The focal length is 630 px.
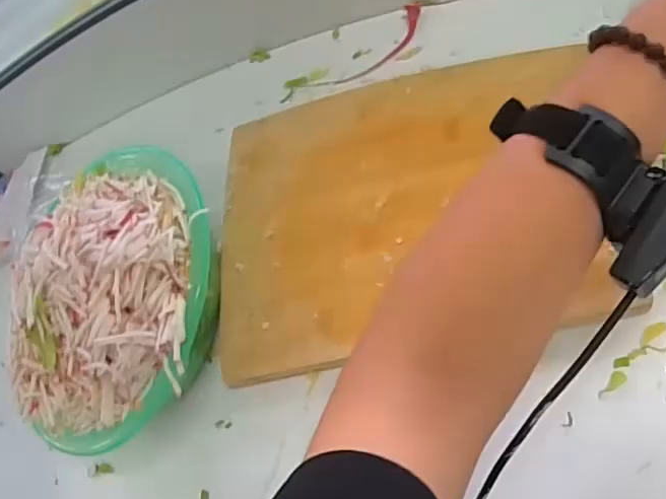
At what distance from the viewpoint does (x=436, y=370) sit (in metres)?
0.244

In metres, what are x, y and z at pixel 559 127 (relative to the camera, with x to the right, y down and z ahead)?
(0.098, -0.058, 0.269)

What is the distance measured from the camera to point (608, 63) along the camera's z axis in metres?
0.276

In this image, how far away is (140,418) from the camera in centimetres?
42.7

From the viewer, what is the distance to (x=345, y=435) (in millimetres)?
239

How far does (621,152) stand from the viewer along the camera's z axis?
260mm

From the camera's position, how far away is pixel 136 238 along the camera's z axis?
42.6 cm

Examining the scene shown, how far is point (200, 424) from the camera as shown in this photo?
1.577 feet

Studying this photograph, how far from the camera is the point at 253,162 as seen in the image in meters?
0.524

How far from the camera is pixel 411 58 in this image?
1.723ft
